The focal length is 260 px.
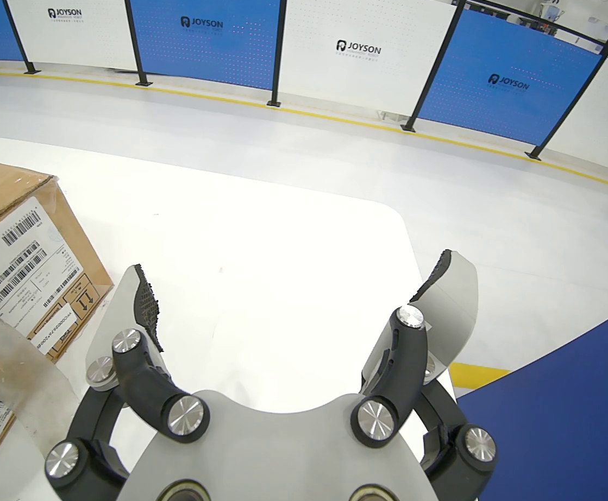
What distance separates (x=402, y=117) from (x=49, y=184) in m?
3.008

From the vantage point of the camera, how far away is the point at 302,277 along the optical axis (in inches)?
14.72

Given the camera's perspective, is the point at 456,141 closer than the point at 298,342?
No

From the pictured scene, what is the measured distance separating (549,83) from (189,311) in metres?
3.366

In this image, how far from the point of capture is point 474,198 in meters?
1.925

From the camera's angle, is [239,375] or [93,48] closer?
[239,375]

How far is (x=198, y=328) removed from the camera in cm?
29.8

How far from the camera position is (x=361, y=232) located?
463mm

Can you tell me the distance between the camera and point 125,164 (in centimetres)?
47.2

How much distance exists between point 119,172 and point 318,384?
19.05 inches

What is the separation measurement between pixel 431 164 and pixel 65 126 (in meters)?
2.836

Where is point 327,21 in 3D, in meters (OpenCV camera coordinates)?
(0.186, -1.892, 2.058)

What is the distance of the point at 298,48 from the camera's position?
2.206 m

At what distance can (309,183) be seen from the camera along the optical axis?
1.726 m

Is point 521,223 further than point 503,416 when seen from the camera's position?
Yes

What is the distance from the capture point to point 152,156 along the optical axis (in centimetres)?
165.7

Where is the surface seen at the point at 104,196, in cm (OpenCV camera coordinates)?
(-33.4, -8.7, 40.7)

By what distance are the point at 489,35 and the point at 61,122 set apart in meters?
3.436

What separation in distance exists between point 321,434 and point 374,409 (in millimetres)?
14

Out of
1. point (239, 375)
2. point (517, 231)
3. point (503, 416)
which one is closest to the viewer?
point (239, 375)

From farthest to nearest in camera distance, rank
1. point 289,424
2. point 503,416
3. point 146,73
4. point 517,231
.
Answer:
1. point 146,73
2. point 517,231
3. point 503,416
4. point 289,424

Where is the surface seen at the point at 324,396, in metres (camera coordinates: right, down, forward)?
(0.017, 0.154, 0.278)

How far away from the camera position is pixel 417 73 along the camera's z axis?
2.270 m
